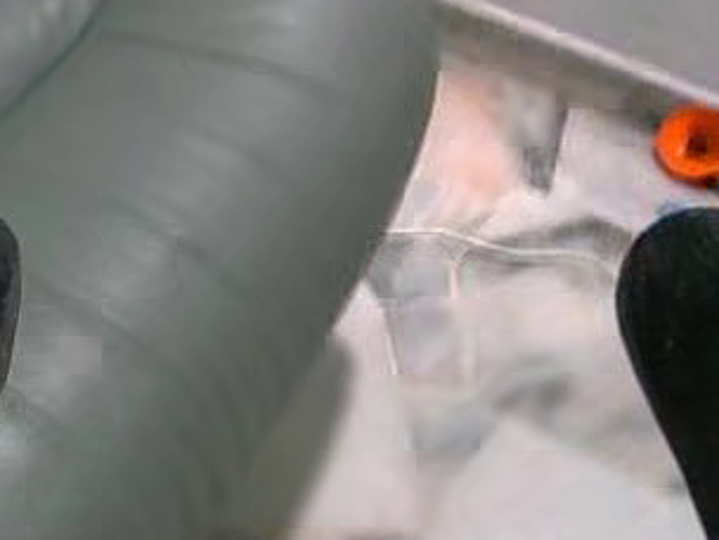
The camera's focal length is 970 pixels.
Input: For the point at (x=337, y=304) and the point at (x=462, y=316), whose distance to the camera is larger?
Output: point at (x=462, y=316)
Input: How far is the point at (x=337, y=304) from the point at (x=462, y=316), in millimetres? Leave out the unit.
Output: 481
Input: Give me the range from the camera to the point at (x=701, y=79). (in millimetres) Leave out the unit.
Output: 1277
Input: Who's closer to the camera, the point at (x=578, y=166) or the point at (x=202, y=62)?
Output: point at (x=202, y=62)
